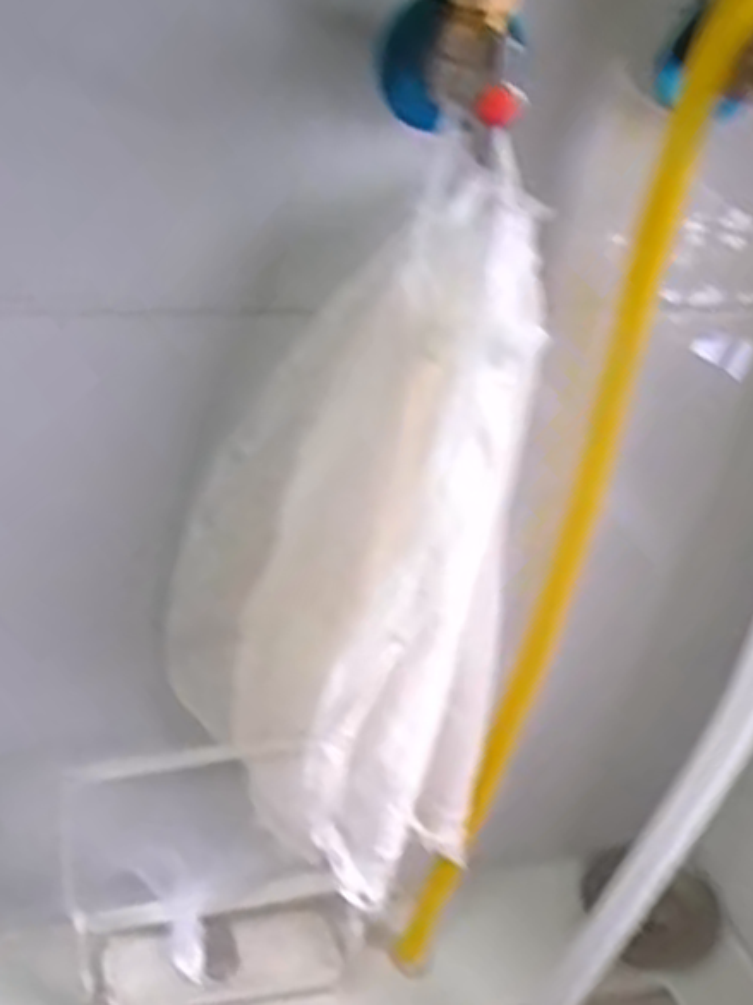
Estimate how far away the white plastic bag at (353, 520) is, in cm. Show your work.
Edges: (461, 133), (352, 907)
Actual span ≈ 34.2 cm
Span in pixels = sqrt((461 - 352)^2 + (907 - 133)^2) = 782 px
Focal length ≈ 1140 px
Depth = focal length * actual span / span in pixels = 1140 * 34.2 / 782 = 49.9 cm
